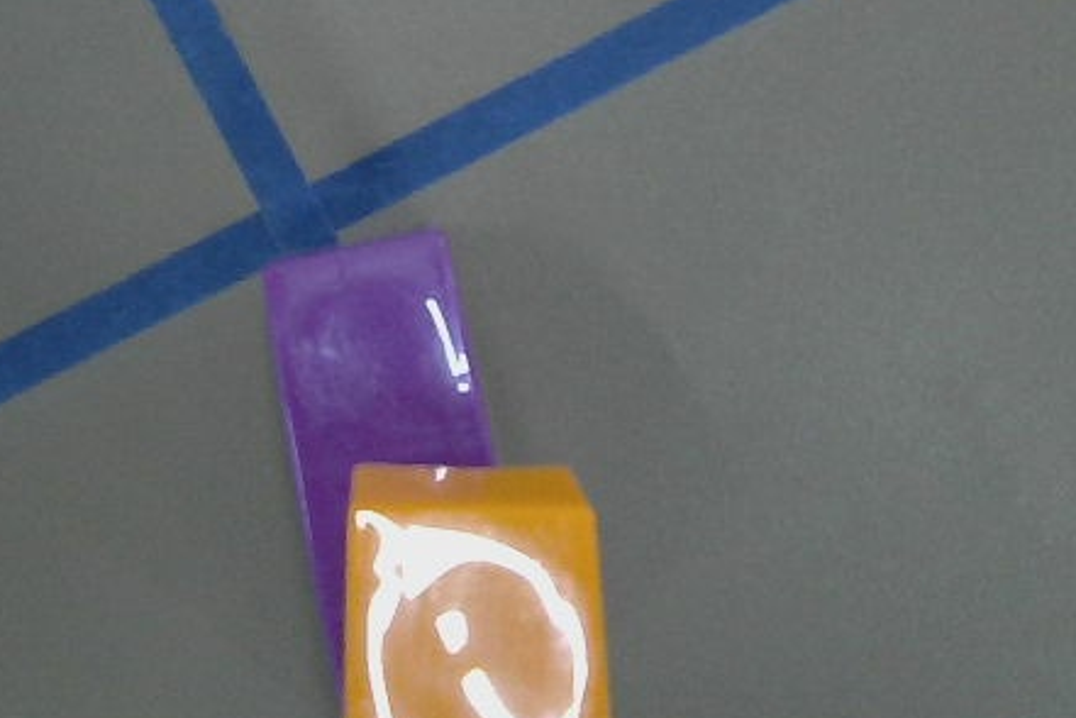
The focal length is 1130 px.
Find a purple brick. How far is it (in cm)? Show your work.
Position in the image: (369, 362)
Edge pixels: (292, 470), (489, 432)
Apparent span = sqrt((489 - 292)**2 + (470 - 432)**2) = 201 px
Actual span ~ 3.2 cm
Depth = focal length * actual span / apparent span = 1130 * 3.2 / 201 = 18.0 cm
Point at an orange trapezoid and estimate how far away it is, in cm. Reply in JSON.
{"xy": [472, 633], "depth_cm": 13.3}
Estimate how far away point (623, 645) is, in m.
0.205
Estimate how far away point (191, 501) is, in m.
0.206
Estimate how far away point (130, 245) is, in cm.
20.5
